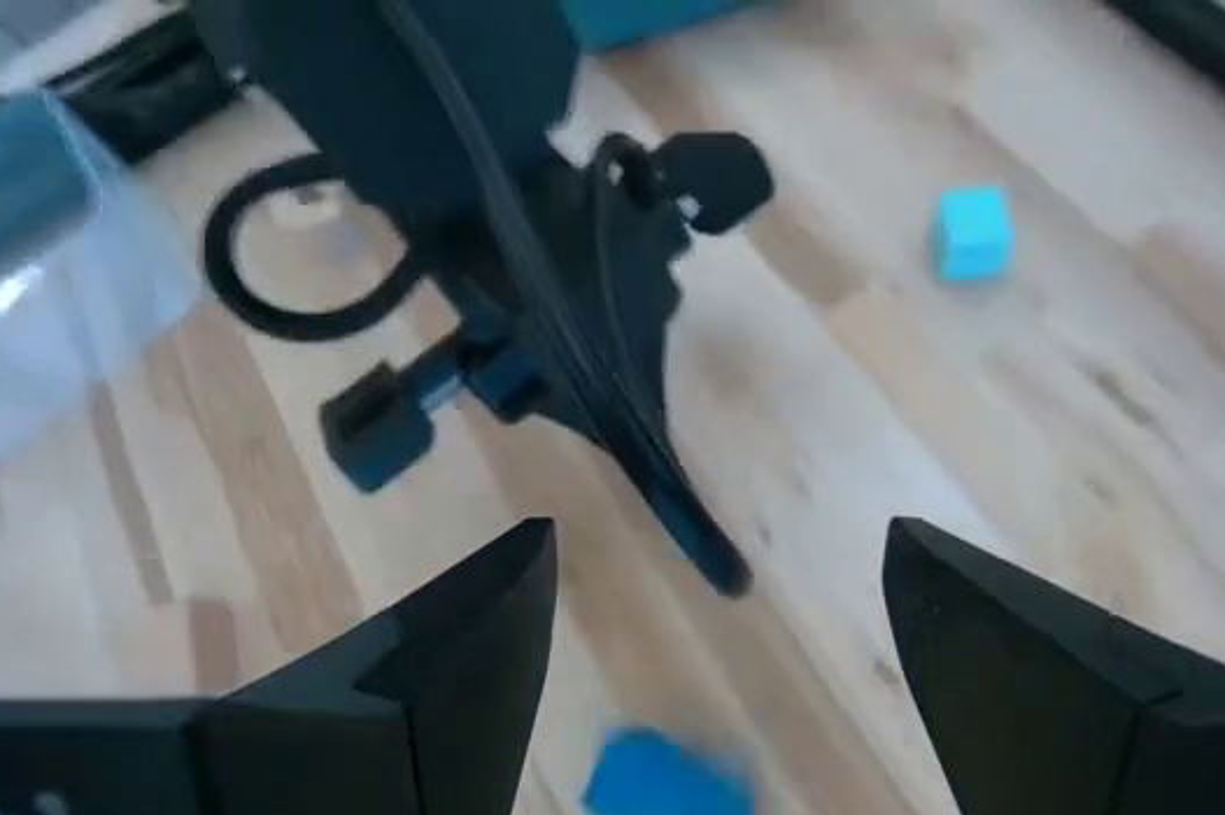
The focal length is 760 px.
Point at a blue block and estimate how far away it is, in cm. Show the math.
Location: (976, 236)
Edge pixels: (974, 187), (974, 280)
Size in the image = 280 − 187 = 93 px
Physical size ≈ 4.2 cm
Distance = focal length × physical size / size in the image = 760 × 4.2 / 93 = 34.3 cm
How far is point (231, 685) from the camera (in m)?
0.366
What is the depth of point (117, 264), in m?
0.426
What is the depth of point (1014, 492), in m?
0.326
